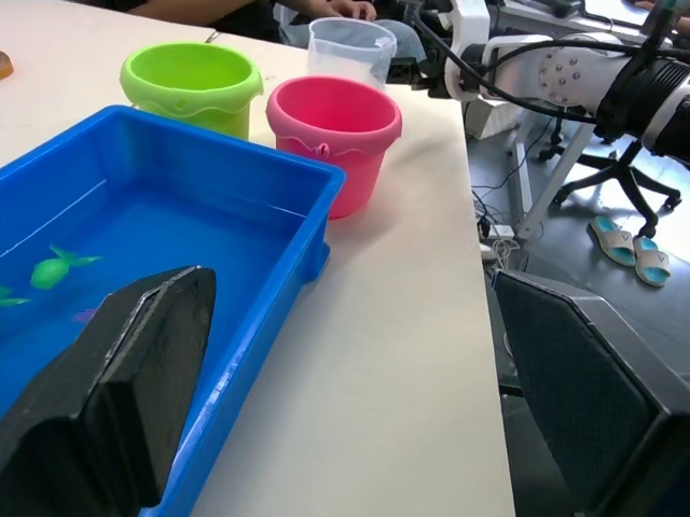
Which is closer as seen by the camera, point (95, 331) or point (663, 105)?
point (95, 331)

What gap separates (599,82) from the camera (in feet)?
1.15

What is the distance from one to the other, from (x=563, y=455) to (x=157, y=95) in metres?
0.36

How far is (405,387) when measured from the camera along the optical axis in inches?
11.09

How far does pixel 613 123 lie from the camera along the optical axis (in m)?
0.35

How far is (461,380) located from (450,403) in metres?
0.02

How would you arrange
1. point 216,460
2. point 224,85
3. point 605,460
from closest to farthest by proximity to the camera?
1. point 605,460
2. point 216,460
3. point 224,85

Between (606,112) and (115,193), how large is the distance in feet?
1.34

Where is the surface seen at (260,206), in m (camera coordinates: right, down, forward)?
(-0.069, -0.043, 0.347)

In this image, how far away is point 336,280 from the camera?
0.34 metres

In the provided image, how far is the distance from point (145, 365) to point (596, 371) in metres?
0.07

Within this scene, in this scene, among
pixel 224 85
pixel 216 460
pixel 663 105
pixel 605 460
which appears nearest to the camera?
pixel 605 460

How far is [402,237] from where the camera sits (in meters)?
0.39

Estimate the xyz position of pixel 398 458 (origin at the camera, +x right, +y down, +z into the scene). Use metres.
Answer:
(0.031, 0.116, 0.246)

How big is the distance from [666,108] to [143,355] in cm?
40.0

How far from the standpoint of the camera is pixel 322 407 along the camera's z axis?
0.852 ft

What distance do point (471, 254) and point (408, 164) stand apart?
145 millimetres

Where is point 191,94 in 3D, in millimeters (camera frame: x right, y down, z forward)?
(-125, -134, 344)

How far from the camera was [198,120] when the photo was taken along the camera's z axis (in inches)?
14.05

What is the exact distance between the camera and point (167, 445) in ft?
0.23

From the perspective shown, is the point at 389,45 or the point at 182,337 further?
the point at 389,45

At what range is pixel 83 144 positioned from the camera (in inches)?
11.92
